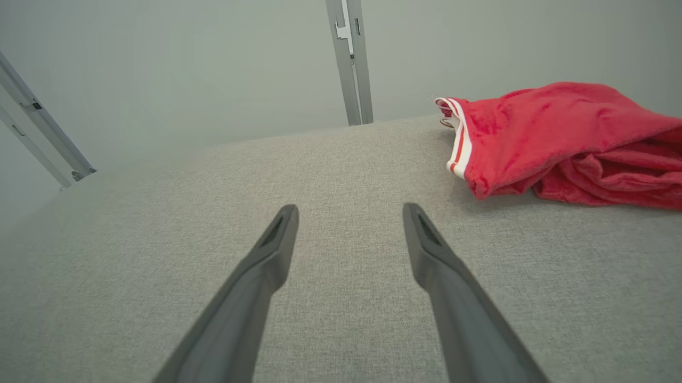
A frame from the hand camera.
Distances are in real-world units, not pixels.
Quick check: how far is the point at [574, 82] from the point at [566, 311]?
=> ~9.9 inches
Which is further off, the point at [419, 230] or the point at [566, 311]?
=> the point at [566, 311]
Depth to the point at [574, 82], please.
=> ~10.9 inches
